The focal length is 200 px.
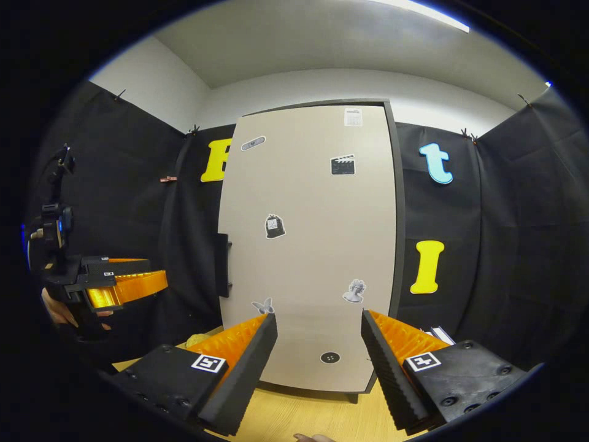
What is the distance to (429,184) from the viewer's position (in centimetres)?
71.0

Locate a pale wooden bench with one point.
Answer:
(302, 418)

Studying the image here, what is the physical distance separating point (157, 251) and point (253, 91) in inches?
55.79

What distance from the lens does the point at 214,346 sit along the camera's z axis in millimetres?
86

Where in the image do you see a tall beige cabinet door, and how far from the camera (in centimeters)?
(308,245), 30.8 centimeters

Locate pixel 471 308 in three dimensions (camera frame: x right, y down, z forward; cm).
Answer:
(80.5, 46.3, 54.1)

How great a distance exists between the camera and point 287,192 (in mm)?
334

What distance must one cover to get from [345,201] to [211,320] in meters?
0.97

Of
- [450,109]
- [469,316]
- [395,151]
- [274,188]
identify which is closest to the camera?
[395,151]

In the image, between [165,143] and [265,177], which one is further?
[165,143]

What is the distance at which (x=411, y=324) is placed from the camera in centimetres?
65.9

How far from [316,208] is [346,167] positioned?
0.09m

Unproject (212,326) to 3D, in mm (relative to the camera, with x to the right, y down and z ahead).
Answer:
(-451, 620, 833)

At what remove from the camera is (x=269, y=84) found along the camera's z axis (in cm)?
119.7

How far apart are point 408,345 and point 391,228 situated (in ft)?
0.73

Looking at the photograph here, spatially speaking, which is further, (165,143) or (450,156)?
(165,143)

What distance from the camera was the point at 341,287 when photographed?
282mm

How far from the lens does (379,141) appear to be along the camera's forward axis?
11.45 inches

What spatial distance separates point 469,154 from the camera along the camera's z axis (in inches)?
25.88
